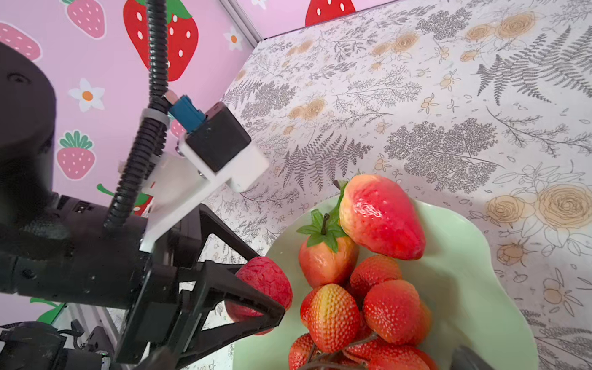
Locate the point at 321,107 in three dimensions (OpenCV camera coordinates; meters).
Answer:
(0.045, -0.125, 0.497)

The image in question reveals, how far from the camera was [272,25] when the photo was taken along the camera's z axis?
81.5cm

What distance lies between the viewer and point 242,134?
0.499 ft

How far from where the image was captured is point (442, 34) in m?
0.414

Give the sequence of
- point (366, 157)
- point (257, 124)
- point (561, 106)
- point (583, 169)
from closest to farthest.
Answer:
point (583, 169) → point (561, 106) → point (366, 157) → point (257, 124)

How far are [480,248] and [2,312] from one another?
0.877 m

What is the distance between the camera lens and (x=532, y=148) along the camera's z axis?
0.256 metres

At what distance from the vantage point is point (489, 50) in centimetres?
34.8

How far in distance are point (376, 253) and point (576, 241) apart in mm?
151

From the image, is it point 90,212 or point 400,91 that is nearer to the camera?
point 90,212

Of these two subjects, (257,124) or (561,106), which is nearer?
(561,106)

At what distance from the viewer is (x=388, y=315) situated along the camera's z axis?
17.1cm

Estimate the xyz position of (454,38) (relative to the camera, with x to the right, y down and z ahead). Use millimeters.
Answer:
(223, -192, 395)

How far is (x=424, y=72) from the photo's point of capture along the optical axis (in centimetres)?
39.3

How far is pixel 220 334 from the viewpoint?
0.174 metres

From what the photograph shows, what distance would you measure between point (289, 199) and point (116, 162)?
513 mm

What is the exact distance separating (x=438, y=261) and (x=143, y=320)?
0.212 metres
